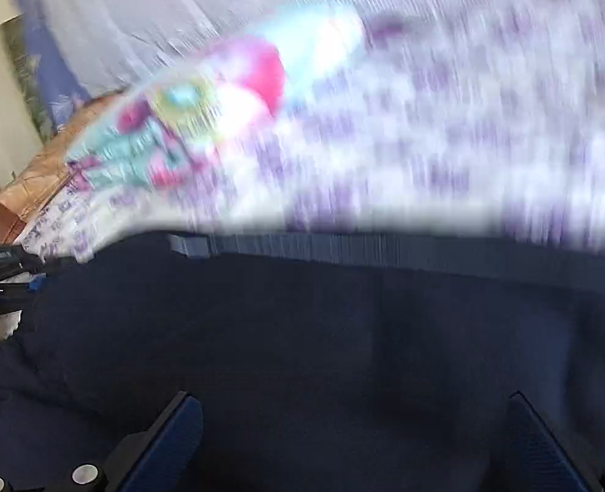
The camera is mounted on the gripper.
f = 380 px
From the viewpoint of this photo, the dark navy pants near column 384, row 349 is 0.159 m away.
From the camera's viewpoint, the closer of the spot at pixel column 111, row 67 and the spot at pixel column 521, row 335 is the spot at pixel column 521, row 335.
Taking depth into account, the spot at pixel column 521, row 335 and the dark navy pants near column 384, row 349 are 0.061 m apart.
